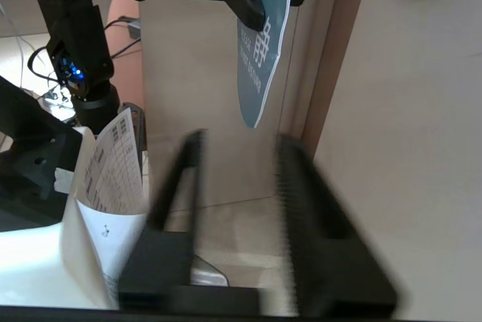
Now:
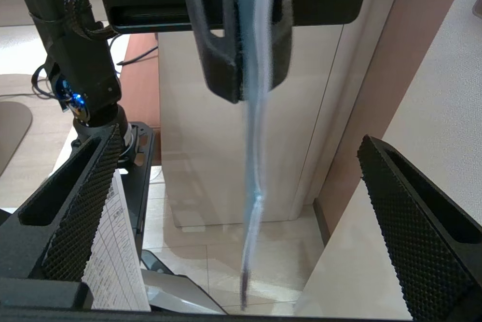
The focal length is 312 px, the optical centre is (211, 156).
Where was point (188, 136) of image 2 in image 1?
[171, 118]
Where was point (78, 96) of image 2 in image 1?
[77, 71]
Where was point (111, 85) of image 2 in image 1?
[106, 61]
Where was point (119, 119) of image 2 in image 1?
[112, 96]
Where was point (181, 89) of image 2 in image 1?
[162, 72]
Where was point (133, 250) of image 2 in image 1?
[141, 189]
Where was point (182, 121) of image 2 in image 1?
[164, 104]
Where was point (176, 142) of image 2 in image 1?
[160, 125]
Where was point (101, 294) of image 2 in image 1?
[121, 214]
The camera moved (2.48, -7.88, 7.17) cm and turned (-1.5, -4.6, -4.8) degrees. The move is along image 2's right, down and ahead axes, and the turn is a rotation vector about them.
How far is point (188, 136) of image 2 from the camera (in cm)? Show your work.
Same point in image 1: (171, 118)
Lens distortion: small
Without the rotation = (171, 118) rotated by (1.5, 4.6, 4.8) degrees = (200, 108)
Disparity in y = 108 - 136 = -28 px
Pixels from centre = 108 - 156 = -48 px
Depth = (focal length * move down - pixels from centre * move ahead) / disparity = (312 * (-7.88) - (-48) * 7.17) / (-28) = (-2458.56 - (-344.16)) / (-28) = -2114.4 / (-28) = 75.5 cm
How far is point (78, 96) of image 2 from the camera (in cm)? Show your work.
Same point in image 1: (77, 71)
Lens distortion: small
Without the rotation = (77, 71) rotated by (1.5, 4.6, 4.8) degrees = (112, 55)
Disparity in y = 55 - 96 = -41 px
Pixels from centre = 55 - 156 = -101 px
Depth = (focal length * move down - pixels from centre * move ahead) / disparity = (312 * (-7.88) - (-101) * 7.17) / (-41) = (-2458.56 - (-724.17)) / (-41) = -1734.39 / (-41) = 42.3 cm
